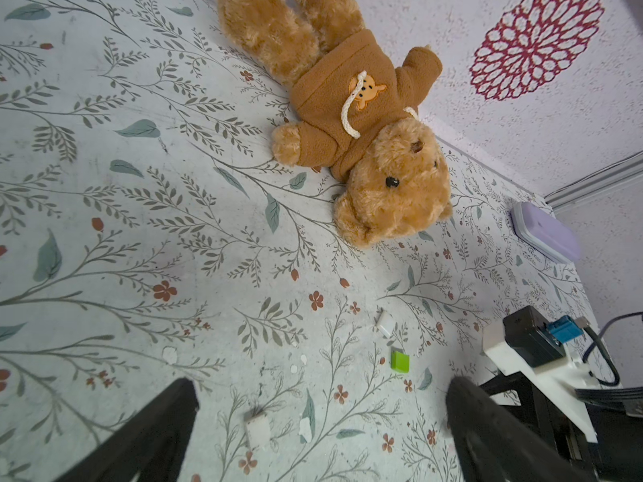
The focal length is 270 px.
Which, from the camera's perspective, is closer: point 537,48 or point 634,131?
point 537,48

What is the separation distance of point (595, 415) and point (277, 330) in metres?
0.258

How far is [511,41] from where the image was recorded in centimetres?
40.9

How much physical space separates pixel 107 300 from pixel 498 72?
1.976 ft

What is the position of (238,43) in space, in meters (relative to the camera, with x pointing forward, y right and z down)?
(0.276, -0.085, -0.189)

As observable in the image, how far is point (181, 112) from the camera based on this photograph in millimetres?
262

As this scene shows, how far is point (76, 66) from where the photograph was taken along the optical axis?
23.1 centimetres

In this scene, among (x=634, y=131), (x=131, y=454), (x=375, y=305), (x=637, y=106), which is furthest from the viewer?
(x=634, y=131)

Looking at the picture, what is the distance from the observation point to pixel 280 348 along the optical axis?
0.230 metres

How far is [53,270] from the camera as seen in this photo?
0.178 m

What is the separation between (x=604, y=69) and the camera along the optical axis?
1.460 feet

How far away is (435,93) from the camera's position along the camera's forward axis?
0.483 meters

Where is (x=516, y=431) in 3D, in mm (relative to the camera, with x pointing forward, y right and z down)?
(65, 48, 44)

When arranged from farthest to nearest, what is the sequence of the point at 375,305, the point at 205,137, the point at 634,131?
the point at 634,131, the point at 375,305, the point at 205,137

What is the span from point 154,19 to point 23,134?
175 mm

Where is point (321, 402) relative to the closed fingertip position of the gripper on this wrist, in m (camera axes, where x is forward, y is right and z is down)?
(0.134, -0.002, 0.078)

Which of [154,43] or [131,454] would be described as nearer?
[131,454]

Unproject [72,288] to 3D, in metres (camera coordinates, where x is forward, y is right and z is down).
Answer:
(0.180, -0.161, 0.029)

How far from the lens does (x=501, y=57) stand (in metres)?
0.429

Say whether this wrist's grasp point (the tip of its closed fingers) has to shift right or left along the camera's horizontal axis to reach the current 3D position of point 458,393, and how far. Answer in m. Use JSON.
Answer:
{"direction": "right", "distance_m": 0.042}

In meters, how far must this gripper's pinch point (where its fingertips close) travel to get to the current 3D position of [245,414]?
0.139

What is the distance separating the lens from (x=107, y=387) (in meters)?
0.171

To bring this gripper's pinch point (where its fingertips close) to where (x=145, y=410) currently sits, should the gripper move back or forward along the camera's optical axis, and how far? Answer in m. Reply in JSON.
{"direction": "back", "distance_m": 0.019}

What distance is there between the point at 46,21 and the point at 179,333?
0.272 metres

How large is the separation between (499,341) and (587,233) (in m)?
0.749

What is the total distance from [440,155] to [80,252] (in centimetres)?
31.2

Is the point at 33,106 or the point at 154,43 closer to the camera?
the point at 33,106
